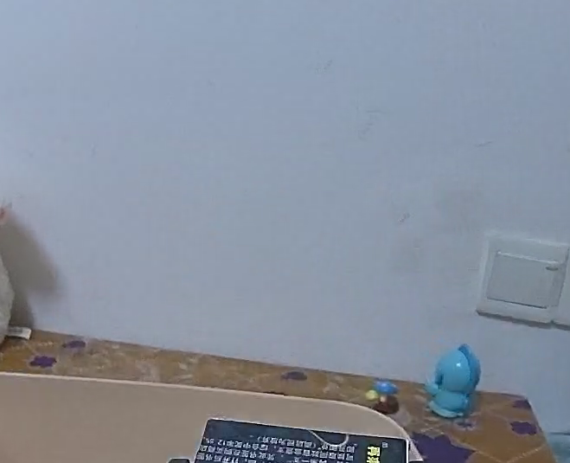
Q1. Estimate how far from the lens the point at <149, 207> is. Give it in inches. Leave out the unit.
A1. 26.9

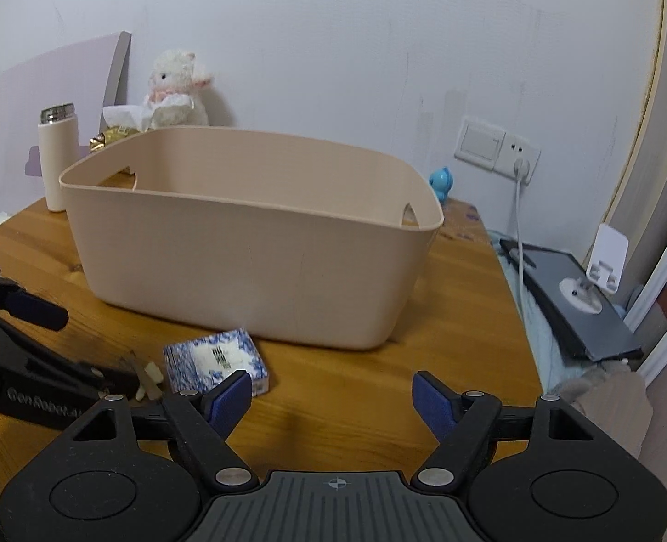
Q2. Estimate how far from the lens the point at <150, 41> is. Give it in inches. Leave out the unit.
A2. 23.4

